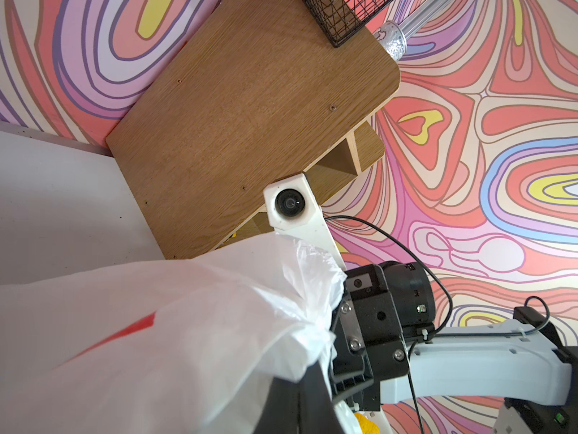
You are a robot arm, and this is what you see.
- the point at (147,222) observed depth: 39.5 cm
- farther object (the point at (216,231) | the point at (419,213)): the point at (419,213)
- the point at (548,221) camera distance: 54.4 cm
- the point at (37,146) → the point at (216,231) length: 24.7 cm
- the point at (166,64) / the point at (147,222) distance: 24.0 cm
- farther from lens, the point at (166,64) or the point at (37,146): the point at (166,64)
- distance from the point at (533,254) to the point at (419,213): 25.9 cm
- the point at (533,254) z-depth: 55.3 cm
